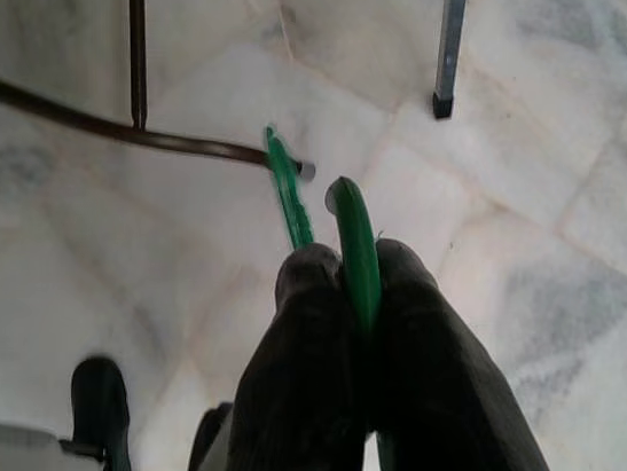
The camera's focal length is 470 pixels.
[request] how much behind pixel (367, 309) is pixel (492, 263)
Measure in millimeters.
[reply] around 586 millimeters
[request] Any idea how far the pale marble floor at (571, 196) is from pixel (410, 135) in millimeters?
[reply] around 246 millimeters
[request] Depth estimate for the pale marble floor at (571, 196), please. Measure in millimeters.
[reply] around 672 millimeters
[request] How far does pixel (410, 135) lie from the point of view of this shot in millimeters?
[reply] around 672 millimeters
